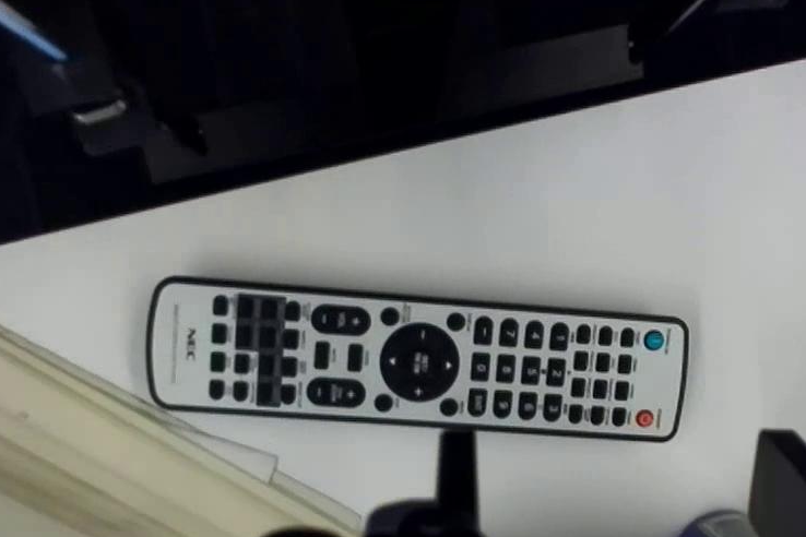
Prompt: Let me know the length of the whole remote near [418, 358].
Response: about 0.208 metres

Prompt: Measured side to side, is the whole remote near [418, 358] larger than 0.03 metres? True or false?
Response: true

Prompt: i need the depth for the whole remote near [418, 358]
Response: about 0.307 metres

